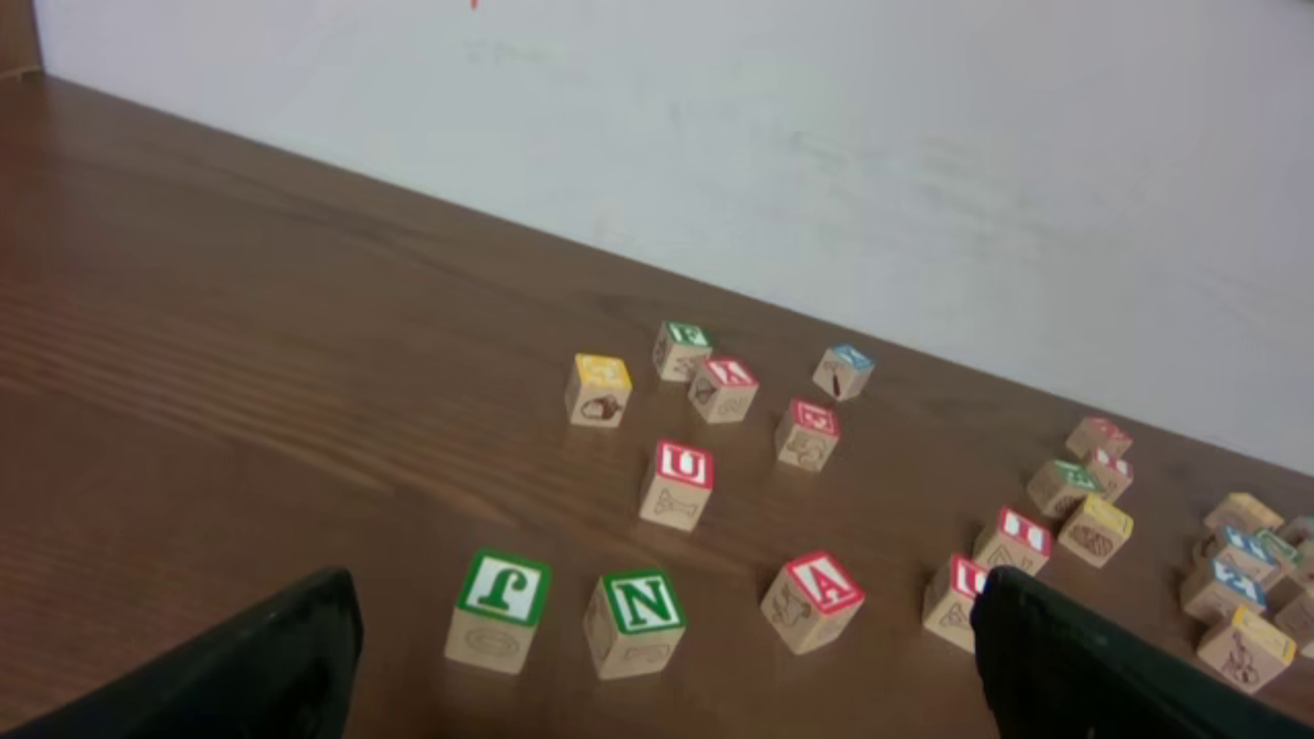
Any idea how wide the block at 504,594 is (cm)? ~3.0 centimetres
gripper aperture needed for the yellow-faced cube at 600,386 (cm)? ~3.6 centimetres
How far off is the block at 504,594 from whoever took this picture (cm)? ~24.9 centimetres
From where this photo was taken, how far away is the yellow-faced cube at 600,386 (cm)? ~38.4 centimetres
